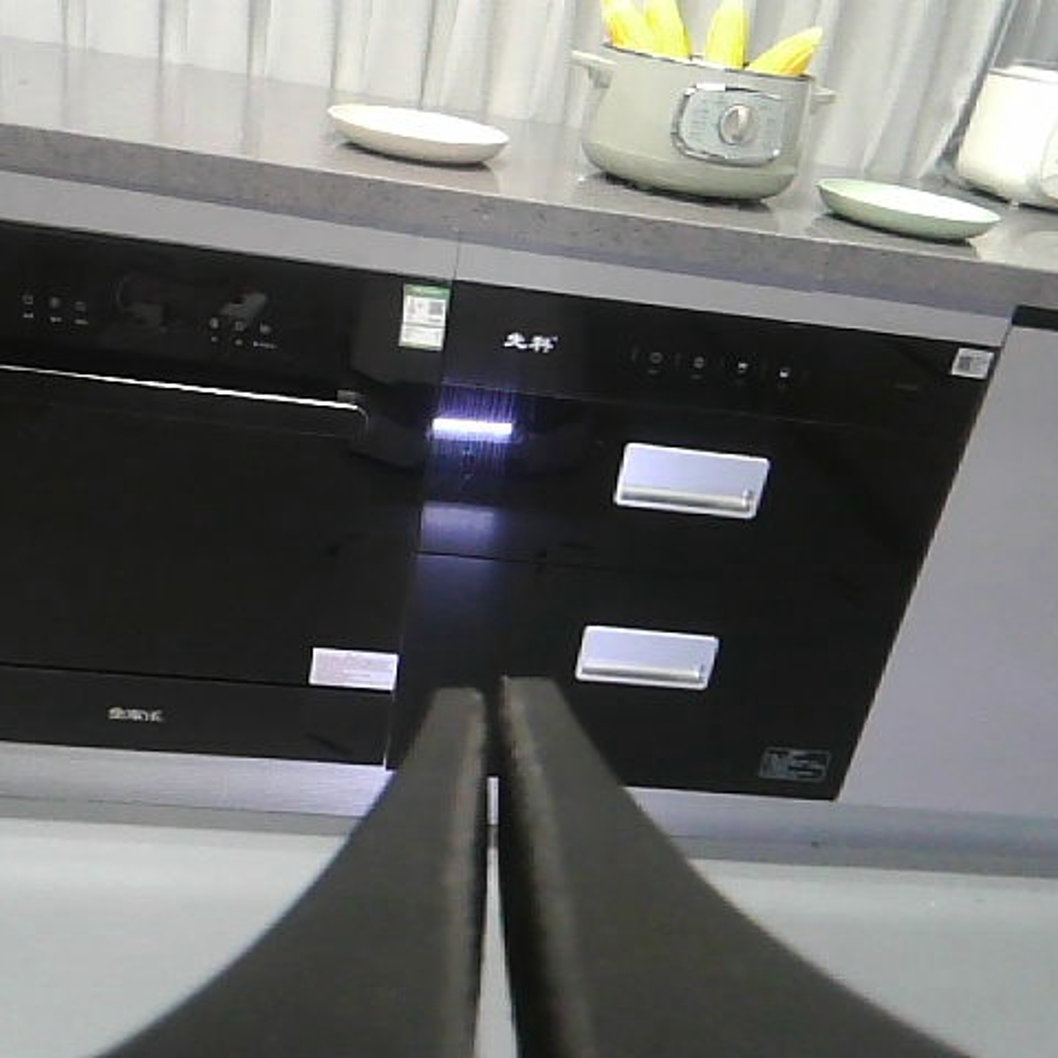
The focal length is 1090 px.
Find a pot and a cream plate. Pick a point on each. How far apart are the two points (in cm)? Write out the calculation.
Pot: at (684, 126), depth ≈ 111.6 cm
Cream plate: at (851, 203), depth ≈ 117.2 cm
Gap in the image plane ≈ 19.9 cm
Depth gap = 117.2 − 111.6 = 5.6 cm
Straight-line distance = √(gap in the image plane² + depth gap²) = √(19.9² + 5.6²) = 20.7 cm
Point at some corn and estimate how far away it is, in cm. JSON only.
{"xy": [787, 56], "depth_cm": 120.7}
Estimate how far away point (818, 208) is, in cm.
126.7
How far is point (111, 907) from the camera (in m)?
1.22
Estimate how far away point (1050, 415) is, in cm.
119.5
